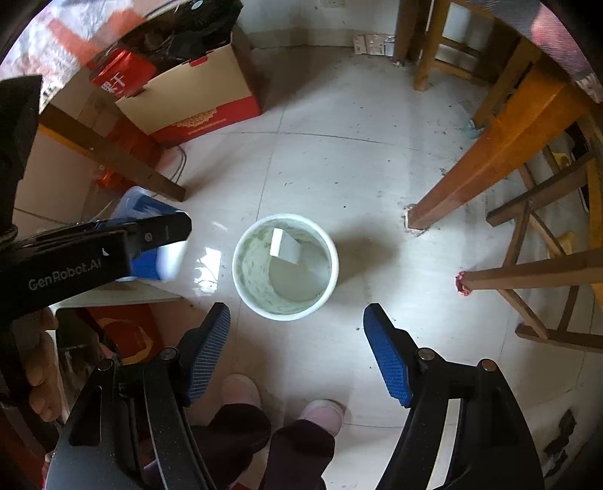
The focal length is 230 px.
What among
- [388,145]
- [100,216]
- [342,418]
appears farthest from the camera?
[100,216]

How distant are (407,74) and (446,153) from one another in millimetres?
362

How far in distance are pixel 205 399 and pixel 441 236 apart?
807 mm

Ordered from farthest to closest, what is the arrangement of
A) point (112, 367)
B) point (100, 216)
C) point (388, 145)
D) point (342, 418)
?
point (100, 216)
point (388, 145)
point (342, 418)
point (112, 367)

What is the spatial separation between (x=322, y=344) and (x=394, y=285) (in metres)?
0.23

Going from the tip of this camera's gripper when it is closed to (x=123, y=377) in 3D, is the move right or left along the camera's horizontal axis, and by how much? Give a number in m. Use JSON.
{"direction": "left", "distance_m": 0.066}

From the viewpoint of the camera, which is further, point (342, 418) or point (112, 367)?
point (342, 418)

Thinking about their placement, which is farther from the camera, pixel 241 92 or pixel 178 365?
pixel 241 92

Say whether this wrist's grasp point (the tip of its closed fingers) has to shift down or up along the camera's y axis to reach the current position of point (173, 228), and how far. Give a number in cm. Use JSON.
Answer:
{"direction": "up", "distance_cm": 4.8}

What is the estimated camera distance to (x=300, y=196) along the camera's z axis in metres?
0.59

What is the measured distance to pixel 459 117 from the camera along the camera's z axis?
54.1cm

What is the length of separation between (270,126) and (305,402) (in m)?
0.79

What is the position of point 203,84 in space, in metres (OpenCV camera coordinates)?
(-0.230, -0.417, 0.446)

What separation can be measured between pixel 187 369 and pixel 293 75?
88.5 centimetres

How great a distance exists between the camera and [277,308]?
427 millimetres

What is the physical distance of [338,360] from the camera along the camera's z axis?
0.51 metres

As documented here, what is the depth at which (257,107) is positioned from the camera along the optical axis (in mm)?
599

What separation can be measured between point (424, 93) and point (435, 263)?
582 millimetres

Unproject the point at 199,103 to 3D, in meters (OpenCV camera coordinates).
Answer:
(-0.264, -0.406, 0.517)

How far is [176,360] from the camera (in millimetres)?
73

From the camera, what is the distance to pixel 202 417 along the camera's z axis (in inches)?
21.48

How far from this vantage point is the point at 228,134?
2.144ft

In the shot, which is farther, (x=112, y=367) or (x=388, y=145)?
(x=388, y=145)

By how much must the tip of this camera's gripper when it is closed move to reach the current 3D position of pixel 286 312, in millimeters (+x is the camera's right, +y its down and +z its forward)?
(-16, 74, 266)

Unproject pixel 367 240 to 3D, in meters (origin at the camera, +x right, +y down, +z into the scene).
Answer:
(0.176, -0.022, 0.544)

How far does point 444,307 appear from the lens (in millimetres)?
485

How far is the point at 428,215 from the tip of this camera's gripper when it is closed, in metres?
0.40
